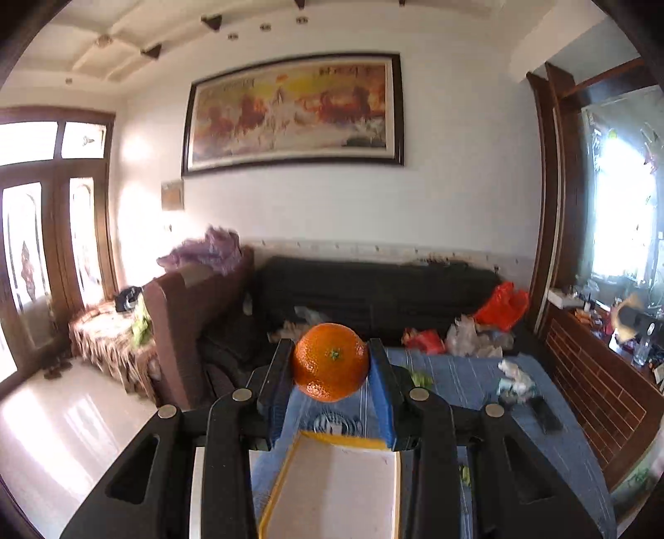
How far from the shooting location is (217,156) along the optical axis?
6.067ft

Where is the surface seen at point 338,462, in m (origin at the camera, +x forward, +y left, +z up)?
(0.463, -0.017, -0.411)

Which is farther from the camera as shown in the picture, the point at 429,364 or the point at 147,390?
the point at 147,390

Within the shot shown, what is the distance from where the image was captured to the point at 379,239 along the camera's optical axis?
1864mm

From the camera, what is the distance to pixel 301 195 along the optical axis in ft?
6.120

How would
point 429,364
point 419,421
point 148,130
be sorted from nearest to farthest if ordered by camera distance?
point 419,421 < point 429,364 < point 148,130

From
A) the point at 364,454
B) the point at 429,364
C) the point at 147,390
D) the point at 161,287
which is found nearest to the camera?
the point at 364,454

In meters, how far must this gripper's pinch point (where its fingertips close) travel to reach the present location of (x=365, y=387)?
0.667

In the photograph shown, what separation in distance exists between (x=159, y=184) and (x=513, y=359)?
3.029 meters

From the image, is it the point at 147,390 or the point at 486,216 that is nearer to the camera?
the point at 147,390

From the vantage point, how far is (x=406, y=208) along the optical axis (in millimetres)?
1767

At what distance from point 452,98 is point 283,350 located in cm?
216.8

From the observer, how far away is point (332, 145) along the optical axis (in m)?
1.696

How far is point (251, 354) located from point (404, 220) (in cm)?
139.1

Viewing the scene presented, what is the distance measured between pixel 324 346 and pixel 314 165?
6.225ft

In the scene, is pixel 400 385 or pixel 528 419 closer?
pixel 400 385

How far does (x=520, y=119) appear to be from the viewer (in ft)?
4.414

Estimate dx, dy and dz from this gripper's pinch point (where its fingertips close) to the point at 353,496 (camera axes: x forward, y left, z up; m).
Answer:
(0.245, -0.046, -0.405)

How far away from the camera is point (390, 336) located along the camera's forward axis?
63.23 inches

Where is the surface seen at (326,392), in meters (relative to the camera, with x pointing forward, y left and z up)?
(0.103, 0.002, -0.049)

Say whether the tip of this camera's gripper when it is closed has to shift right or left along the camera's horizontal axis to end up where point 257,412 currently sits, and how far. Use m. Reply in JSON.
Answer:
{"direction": "left", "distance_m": 0.024}

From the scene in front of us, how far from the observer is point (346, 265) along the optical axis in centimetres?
180.8

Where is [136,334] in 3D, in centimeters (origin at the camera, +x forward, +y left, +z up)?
(142.7, 140.9, -40.5)

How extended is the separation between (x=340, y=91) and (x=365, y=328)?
1.759 metres

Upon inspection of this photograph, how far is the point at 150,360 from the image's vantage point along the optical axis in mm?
1250

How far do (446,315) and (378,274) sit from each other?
558 mm

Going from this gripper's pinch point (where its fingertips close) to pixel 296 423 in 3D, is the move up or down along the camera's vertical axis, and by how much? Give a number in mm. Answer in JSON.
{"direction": "down", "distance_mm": 331}
